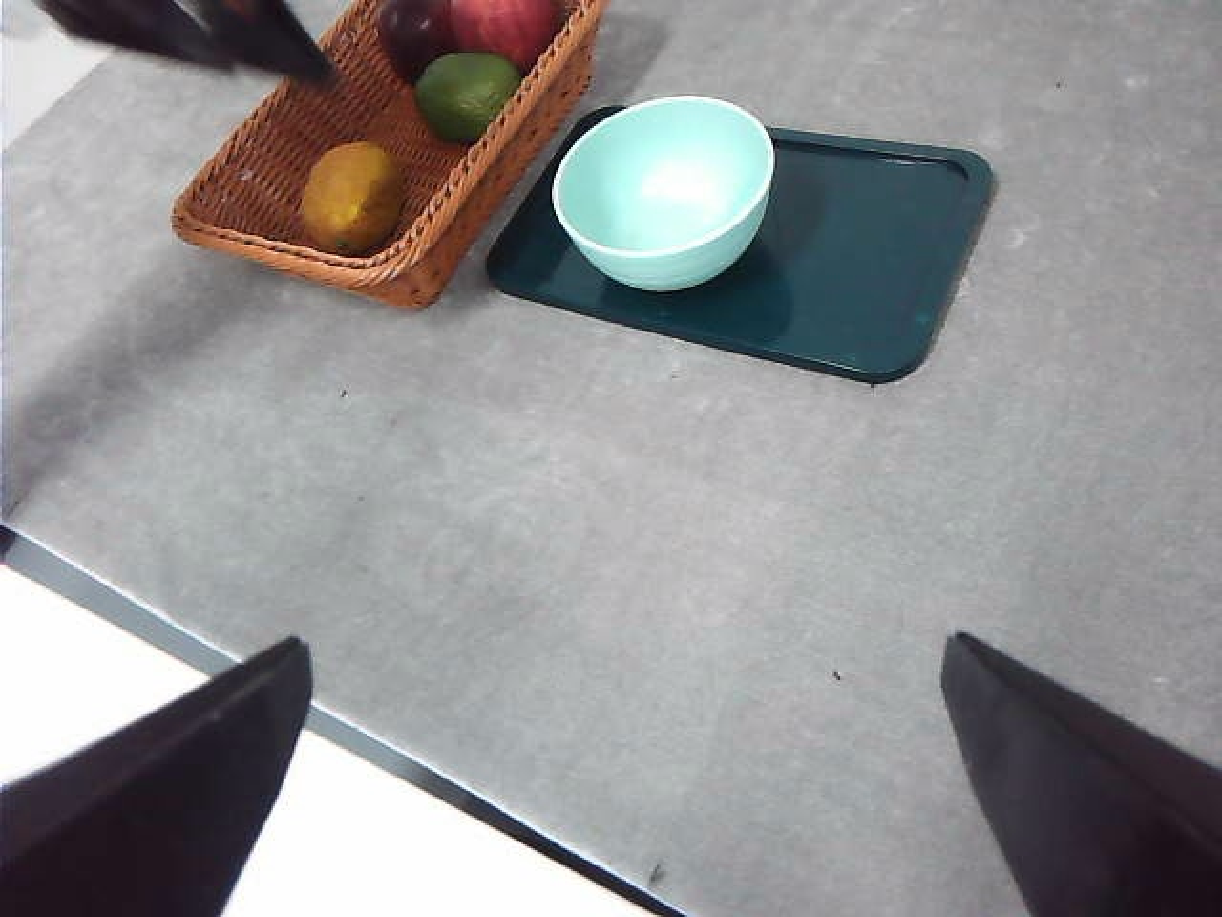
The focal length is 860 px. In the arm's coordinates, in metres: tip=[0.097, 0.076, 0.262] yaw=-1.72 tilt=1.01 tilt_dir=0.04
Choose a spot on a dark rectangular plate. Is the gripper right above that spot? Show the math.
Dark rectangular plate: at (842, 285)
Where the gripper would land: (806, 909)
Gap right in the image ≈ 0.053 m
Gap up in the image ≈ 0.295 m
Image right, in the arm's axes = (cos(yaw), sin(yaw)) = (cos(-1.72), sin(-1.72)) = (-0.149, -0.989)
Image up, in the arm's axes = (-sin(yaw), cos(yaw)) = (0.989, -0.149)
Move = gap right · image right + gap up · image up = 0.053 · (-0.149, -0.989) + 0.295 · (0.989, -0.149) = (0.284, -0.096) m
Goal = tip + move = (0.097, 0.076) + (0.284, -0.096) = (0.381, -0.020) m
Length of the move = √(0.284² + (-0.096)²) = 0.300 m
Lined up (within 0.02 m)? 0.300 ≥ 0.02, so no
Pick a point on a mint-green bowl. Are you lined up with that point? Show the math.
Mint-green bowl: at (659, 195)
Where the gripper would land: (806, 909)
Gap right in the image ≈ -0.043 m
Gap up in the image ≈ 0.377 m
Image right, in the arm's axes = (cos(yaw), sin(yaw)) = (cos(-1.72), sin(-1.72)) = (-0.149, -0.989)
Image up, in the arm's axes = (-sin(yaw), cos(yaw)) = (0.989, -0.149)
Move = gap right · image right + gap up · image up = -0.043 · (-0.149, -0.989) + 0.377 · (0.989, -0.149) = (0.379, -0.014) m
Goal = tip + move = (0.097, 0.076) + (0.379, -0.014) = (0.476, 0.062) m
Length of the move = √(0.379² + (-0.014)²) = 0.379 m
Lined up (within 0.02 m)? 0.379 ≥ 0.02, so no
